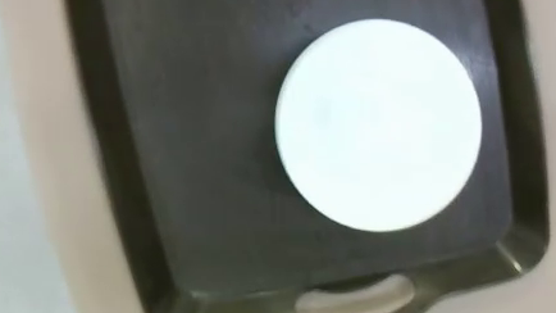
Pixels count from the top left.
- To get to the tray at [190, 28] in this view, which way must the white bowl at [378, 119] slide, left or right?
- left
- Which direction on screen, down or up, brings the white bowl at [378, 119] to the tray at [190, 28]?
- up
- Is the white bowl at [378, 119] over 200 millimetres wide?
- no
